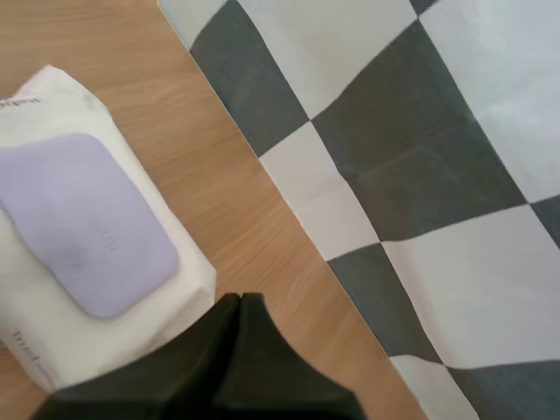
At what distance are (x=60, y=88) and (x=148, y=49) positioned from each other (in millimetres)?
159

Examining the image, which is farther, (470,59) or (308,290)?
(308,290)

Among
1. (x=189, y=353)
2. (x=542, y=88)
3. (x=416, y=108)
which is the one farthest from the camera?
(x=416, y=108)

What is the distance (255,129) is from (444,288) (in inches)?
10.58

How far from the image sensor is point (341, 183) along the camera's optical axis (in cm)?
37.3

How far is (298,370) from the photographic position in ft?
0.211

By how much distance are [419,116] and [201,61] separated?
0.861ft

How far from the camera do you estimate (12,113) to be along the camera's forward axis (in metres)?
0.197

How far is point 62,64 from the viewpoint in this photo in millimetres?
292

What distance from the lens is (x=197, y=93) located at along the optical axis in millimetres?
382

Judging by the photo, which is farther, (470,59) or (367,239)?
(367,239)

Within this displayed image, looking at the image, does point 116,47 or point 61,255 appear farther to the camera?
point 116,47

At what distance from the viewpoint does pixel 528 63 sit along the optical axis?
0.216 meters

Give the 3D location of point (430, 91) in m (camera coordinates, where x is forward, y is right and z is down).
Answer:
(0.260, 0.114, -0.094)

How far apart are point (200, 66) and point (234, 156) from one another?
0.390 feet

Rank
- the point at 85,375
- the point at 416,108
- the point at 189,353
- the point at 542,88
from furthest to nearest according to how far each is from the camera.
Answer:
the point at 416,108 → the point at 542,88 → the point at 85,375 → the point at 189,353

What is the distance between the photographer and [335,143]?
0.356 meters

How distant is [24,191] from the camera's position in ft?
0.593

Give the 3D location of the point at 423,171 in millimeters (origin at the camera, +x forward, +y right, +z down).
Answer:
(294, 123, -36)

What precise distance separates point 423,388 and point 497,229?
0.841ft

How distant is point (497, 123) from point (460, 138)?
0.087 ft

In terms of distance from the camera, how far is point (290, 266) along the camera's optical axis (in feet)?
1.264

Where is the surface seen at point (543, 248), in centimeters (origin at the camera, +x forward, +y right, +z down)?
(26.2, 20.4, 2.7)
